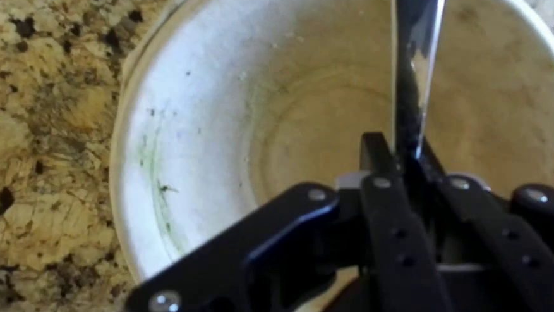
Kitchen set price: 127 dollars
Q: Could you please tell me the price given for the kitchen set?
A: 127 dollars
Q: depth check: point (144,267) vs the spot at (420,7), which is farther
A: Point (144,267)
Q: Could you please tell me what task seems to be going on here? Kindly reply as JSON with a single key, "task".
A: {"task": "using a gripper to hold a shiny metal utensil over or in a bowl"}
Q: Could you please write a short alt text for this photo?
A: A black gripper holds a shiny metal utensil over a pale bowl with green smears on a speckled stone-like surface.
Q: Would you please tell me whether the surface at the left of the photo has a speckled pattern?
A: Yes, it does.
